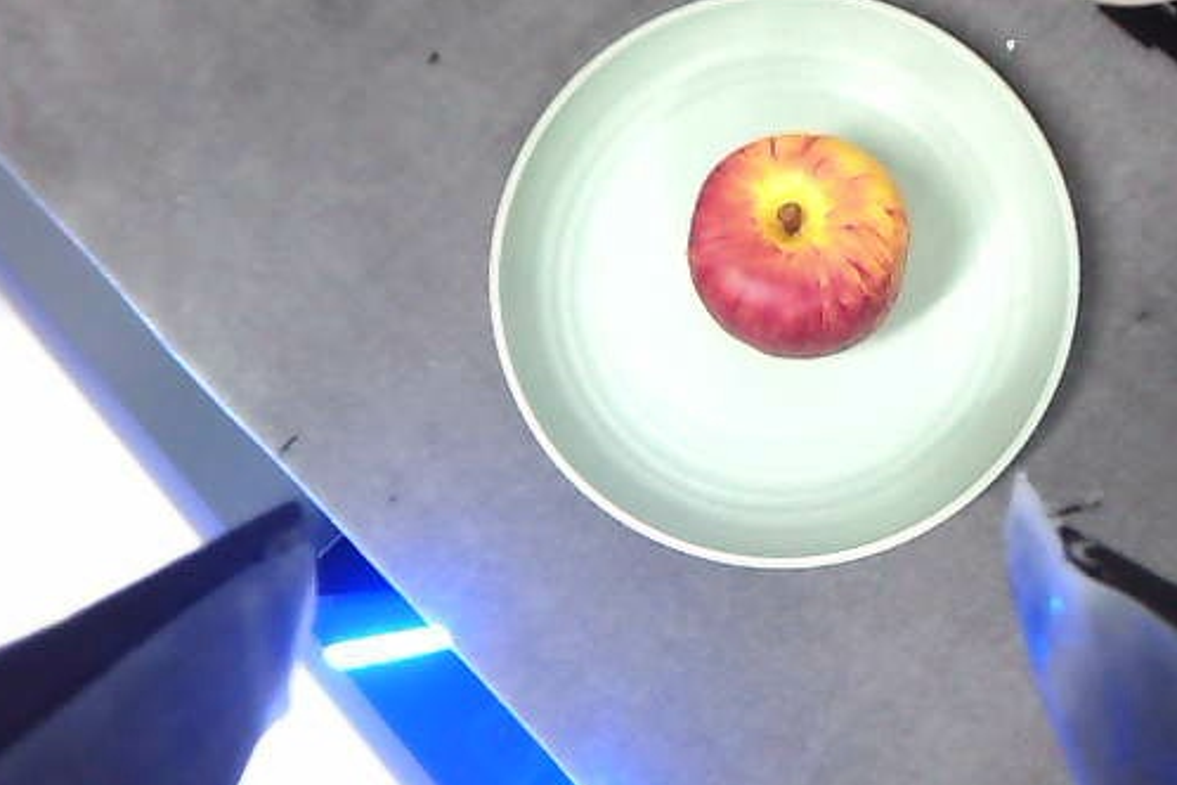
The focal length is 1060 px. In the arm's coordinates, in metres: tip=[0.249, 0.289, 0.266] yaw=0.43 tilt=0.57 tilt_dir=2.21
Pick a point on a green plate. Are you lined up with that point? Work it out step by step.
Green plate: at (736, 455)
Going straight down, the gripper lands at: (750, 527)
Error right in the image ≈ -0.006 m
Error up in the image ≈ 0.025 m
Image right, in the arm's axes = (cos(yaw), sin(yaw)) = (cos(0.43), sin(0.43)) = (0.909, 0.417)
Image up, in the arm's axes = (-sin(yaw), cos(yaw)) = (-0.417, 0.909)
Move = error right × image right + error up × image up = -0.006 × (0.909, 0.417) + 0.025 × (-0.417, 0.909) = (-0.016, 0.020) m
Goal = tip + move = (0.249, 0.289) + (-0.016, 0.020) = (0.233, 0.309) m
Length of the move = √((-0.016)² + 0.020²) = 0.026 m
Lined up (within 0.02 m)? 0.026 ≥ 0.02, so no
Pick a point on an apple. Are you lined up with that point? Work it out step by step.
Apple: at (800, 218)
Going straight down, the gripper lands at: (750, 527)
Error right in the image ≈ 0.017 m
Error up in the image ≈ 0.092 m
Image right, in the arm's axes = (cos(yaw), sin(yaw)) = (cos(0.43), sin(0.43)) = (0.909, 0.417)
Image up, in the arm's axes = (-sin(yaw), cos(yaw)) = (-0.417, 0.909)
Move = error right × image right + error up × image up = 0.017 × (0.909, 0.417) + 0.092 × (-0.417, 0.909) = (-0.023, 0.091) m
Goal = tip + move = (0.249, 0.289) + (-0.023, 0.091) = (0.226, 0.380) m
Length of the move = √((-0.023)² + 0.091²) = 0.094 m
Lined up (within 0.02 m)? 0.094 ≥ 0.02, so no
